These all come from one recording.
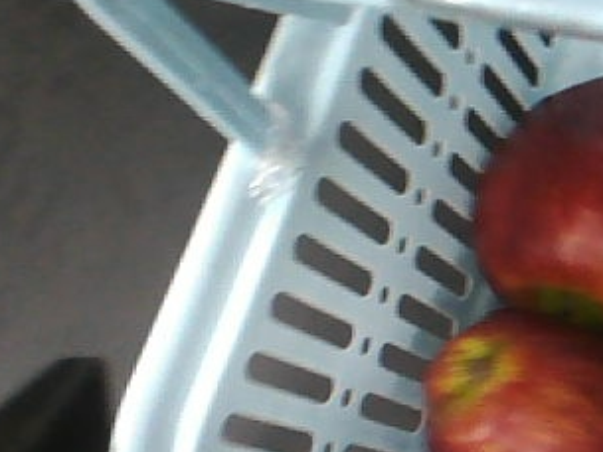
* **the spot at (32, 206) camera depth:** 47.8 cm.
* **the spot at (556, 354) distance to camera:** 27.0 cm.
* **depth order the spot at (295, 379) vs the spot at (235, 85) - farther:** The spot at (295, 379).
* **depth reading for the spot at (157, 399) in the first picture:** 23.1 cm.
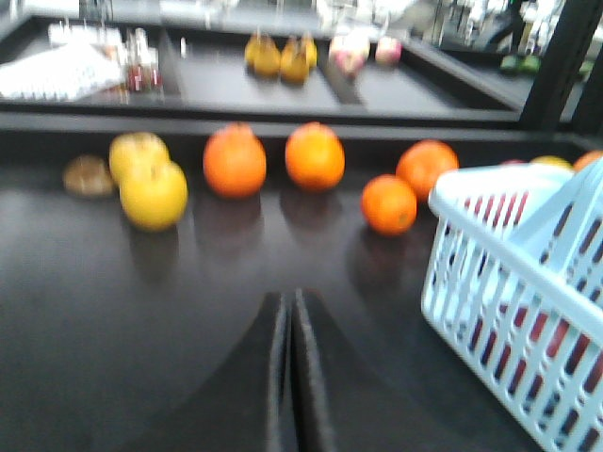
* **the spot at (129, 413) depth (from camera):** 37.0 cm.
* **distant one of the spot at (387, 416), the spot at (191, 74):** The spot at (191, 74).
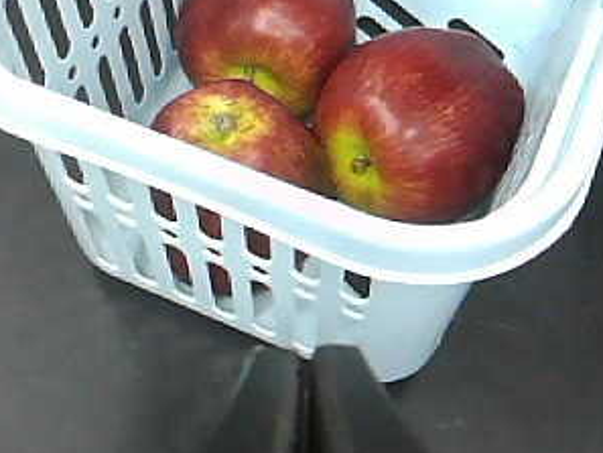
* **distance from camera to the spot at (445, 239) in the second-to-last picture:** 45.8 cm.
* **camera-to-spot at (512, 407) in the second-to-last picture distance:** 40.3 cm.
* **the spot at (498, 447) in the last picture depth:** 38.1 cm.
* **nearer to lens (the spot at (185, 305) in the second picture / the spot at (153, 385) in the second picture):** The spot at (153, 385) in the second picture.
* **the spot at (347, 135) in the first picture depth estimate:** 26.4 cm.
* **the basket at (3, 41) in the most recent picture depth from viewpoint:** 29.6 cm.
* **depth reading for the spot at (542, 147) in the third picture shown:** 27.0 cm.
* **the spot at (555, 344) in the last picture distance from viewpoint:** 40.3 cm.
